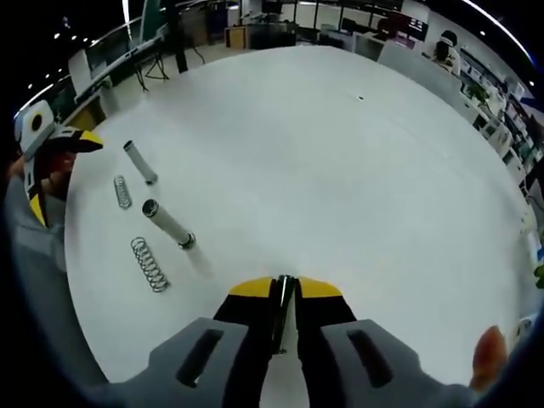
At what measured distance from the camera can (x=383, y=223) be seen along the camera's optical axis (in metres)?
0.147

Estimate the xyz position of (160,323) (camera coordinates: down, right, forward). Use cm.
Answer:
(9.7, -9.5, 9.6)

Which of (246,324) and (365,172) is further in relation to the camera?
(365,172)

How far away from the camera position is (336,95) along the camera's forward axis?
0.951ft

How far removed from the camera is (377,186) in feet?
0.561

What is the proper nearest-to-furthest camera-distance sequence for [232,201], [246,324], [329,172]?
[246,324]
[232,201]
[329,172]

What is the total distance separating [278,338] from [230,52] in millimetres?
4995

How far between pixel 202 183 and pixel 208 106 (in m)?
0.174

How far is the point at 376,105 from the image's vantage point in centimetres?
28.4

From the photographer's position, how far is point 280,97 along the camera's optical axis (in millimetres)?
273

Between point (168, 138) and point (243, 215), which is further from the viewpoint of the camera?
point (168, 138)

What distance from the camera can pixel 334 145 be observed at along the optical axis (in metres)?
0.203

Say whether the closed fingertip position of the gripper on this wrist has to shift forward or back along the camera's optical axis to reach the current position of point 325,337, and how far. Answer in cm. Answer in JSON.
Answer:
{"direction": "back", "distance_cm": 7.5}

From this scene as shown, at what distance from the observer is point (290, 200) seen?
160mm

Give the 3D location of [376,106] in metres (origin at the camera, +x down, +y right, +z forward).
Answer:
(-0.188, 0.195, 0.282)

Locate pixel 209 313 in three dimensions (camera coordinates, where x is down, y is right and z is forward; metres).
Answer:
(0.081, -0.050, 0.106)

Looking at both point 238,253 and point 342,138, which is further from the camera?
point 342,138

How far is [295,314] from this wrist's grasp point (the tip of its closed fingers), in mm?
25

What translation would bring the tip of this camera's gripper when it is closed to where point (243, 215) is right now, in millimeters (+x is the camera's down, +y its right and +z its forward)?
(-50, -34, 26)

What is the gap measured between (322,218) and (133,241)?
0.182 meters

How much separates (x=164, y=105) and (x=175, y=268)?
0.337 metres

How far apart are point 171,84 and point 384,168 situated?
0.549 meters

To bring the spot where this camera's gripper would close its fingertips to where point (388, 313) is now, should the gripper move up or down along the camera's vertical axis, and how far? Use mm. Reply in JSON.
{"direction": "down", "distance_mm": 27}

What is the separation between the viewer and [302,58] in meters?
0.459

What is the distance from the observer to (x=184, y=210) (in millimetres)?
152

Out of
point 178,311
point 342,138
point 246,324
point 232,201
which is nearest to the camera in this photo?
point 246,324

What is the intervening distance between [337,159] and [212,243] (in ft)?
0.506
